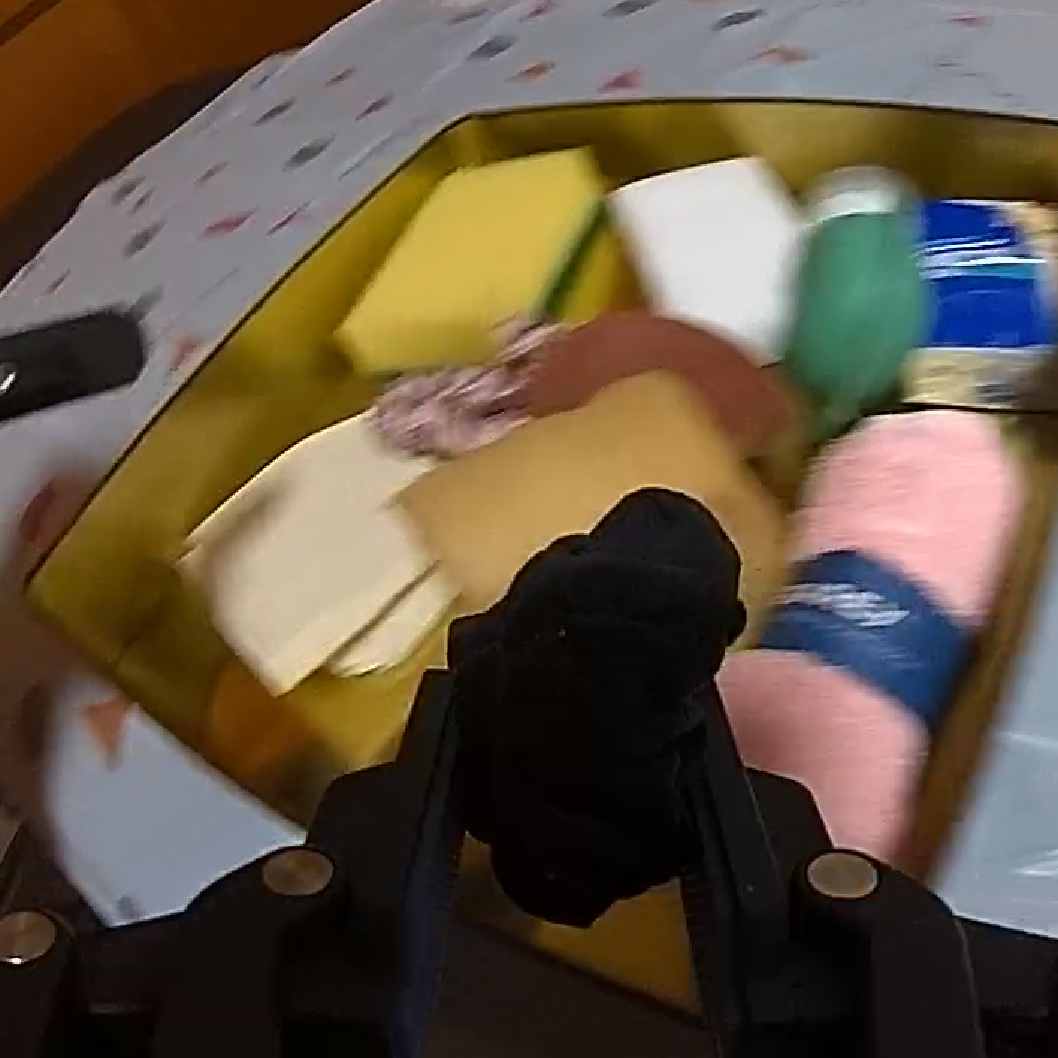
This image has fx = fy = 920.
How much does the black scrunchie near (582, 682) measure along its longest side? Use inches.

Somewhere around 2.2 inches.

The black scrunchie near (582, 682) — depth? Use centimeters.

9.4 centimeters or so.

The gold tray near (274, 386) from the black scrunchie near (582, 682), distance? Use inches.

roughly 11.1 inches

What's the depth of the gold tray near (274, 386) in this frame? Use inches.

Maybe 13.6 inches.

